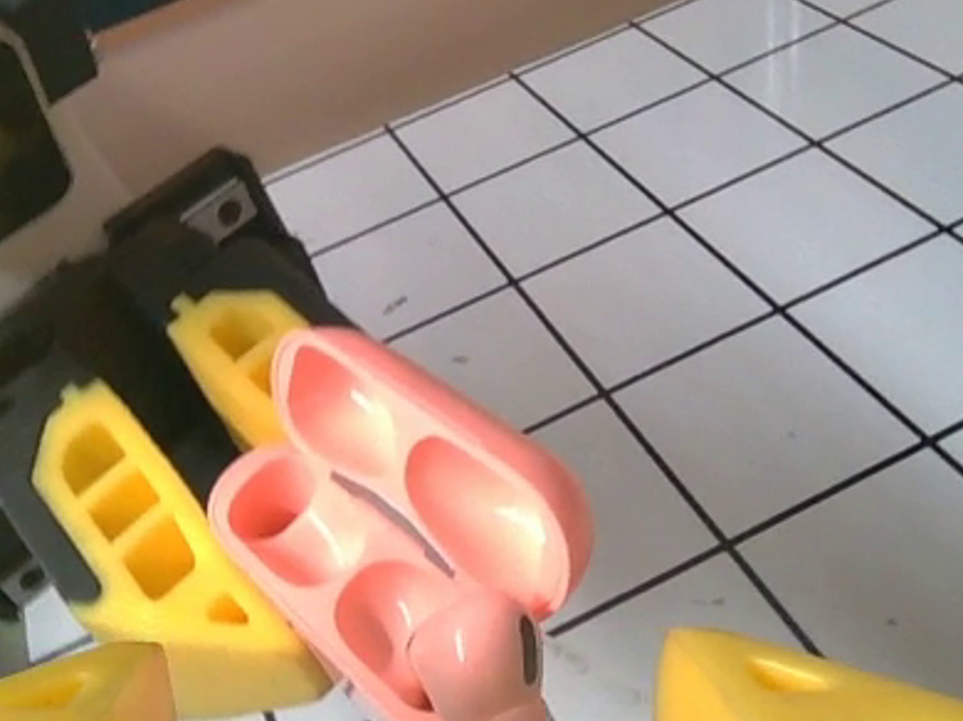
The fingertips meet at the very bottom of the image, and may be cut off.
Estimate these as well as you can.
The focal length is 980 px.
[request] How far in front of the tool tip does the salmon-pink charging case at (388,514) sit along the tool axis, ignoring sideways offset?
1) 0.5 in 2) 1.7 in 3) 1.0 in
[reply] 2)
